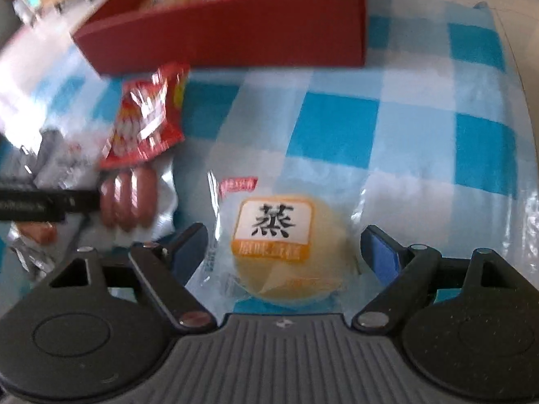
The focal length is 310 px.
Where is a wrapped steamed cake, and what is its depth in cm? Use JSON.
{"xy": [281, 242], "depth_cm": 13.0}
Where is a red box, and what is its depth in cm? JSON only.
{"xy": [239, 31], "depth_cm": 21.3}
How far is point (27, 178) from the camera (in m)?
0.223
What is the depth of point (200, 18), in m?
0.207
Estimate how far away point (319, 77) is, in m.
0.226
